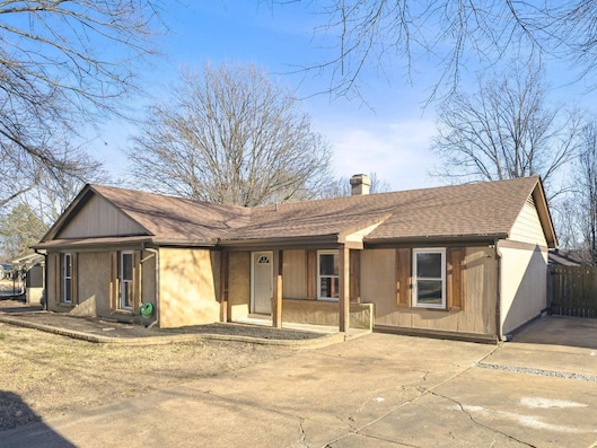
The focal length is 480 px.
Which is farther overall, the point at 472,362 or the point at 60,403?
the point at 472,362

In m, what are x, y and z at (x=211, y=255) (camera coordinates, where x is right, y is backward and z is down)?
(-2.70, -15.02, 0.98)

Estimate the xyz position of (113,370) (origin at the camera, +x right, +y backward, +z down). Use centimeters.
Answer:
(-328, -856, 260)

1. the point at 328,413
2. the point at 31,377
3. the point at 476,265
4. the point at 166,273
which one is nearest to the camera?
the point at 328,413

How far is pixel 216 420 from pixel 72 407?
6.76 feet

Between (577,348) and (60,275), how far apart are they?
16.6m

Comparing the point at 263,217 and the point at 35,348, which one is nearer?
the point at 35,348

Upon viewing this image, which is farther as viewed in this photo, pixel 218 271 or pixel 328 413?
pixel 218 271

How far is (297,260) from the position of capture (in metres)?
14.6

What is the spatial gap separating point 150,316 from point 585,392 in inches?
421

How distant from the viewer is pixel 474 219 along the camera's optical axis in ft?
40.0

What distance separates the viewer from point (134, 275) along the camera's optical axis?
47.1 ft

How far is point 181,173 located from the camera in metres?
30.7

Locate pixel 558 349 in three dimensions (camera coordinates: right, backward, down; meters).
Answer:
(5.64, -10.55, 2.72)

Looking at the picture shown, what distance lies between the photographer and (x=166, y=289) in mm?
13623

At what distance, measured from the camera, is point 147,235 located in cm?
1397

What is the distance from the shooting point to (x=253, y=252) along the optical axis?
1591cm

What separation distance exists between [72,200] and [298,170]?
16868 millimetres

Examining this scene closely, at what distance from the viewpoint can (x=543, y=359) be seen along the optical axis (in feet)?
31.2

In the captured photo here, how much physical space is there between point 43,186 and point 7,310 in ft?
42.3

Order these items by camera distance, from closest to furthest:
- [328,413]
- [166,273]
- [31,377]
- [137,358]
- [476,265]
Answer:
[328,413] → [31,377] → [137,358] → [476,265] → [166,273]

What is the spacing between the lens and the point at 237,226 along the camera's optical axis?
1775cm

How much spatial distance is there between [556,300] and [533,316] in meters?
3.19
